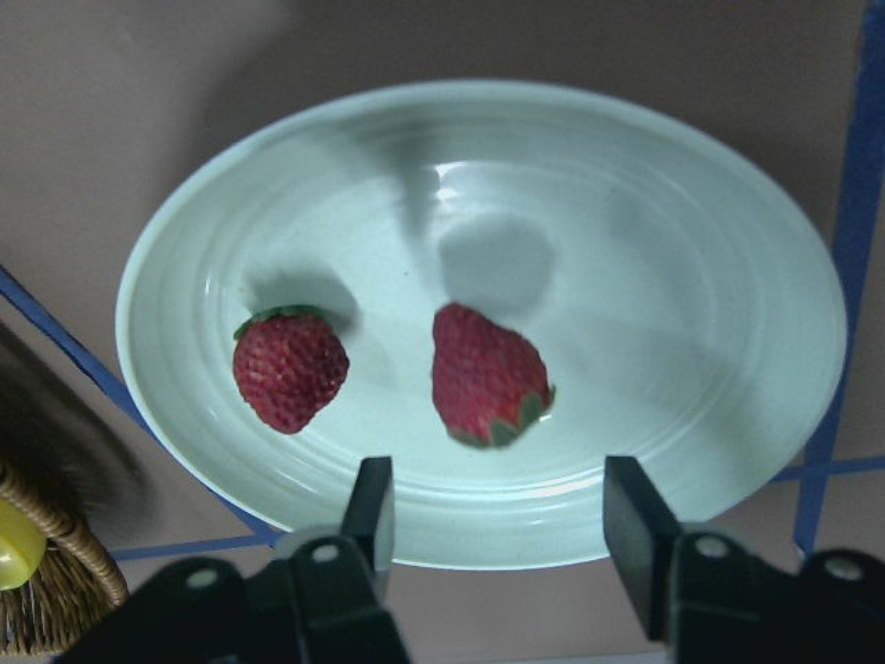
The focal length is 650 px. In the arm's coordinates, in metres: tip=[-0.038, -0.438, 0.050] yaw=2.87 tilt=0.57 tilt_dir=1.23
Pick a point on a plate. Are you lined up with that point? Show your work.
Plate: at (668, 282)
Spot straight below the gripper: (500, 419)
Gap right in the picture ~ 0.044 m
Gap up in the picture ~ 0.027 m
Picture right, in the arm's axes = (cos(yaw), sin(yaw)) = (cos(2.87), sin(2.87)) = (-0.963, 0.268)
Picture up, in the arm's axes = (-sin(yaw), cos(yaw)) = (-0.268, -0.963)
Move = gap right * picture right + gap up * picture up = 0.044 * (-0.963, 0.268) + 0.027 * (-0.268, -0.963) = (-0.050, -0.014) m
New position = tip + move = (-0.038, -0.438) + (-0.050, -0.014) = (-0.088, -0.452) m
Length of the move = sqrt((-0.050)**2 + (-0.014)**2) = 0.052 m
Lined up (within 0.02 m)? 0.052 >= 0.02, so no
